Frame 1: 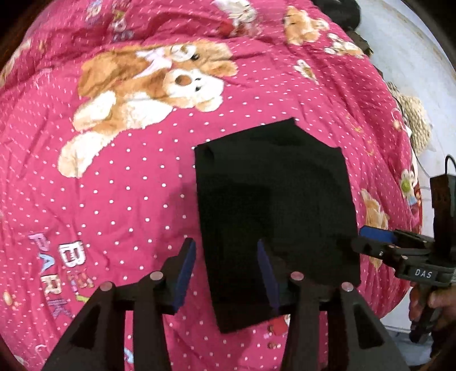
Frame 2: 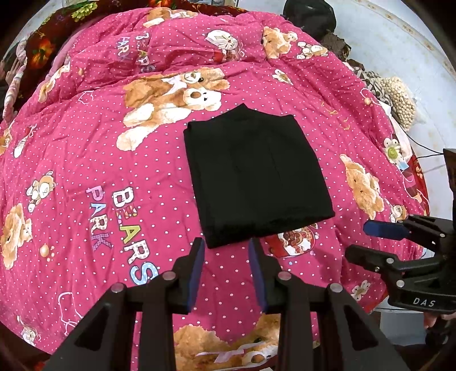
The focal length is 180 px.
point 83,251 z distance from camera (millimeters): 187
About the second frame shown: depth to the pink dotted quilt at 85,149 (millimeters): 247
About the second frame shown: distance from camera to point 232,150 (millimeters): 271
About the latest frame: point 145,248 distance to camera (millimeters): 212
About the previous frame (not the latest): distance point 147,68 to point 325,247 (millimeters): 324
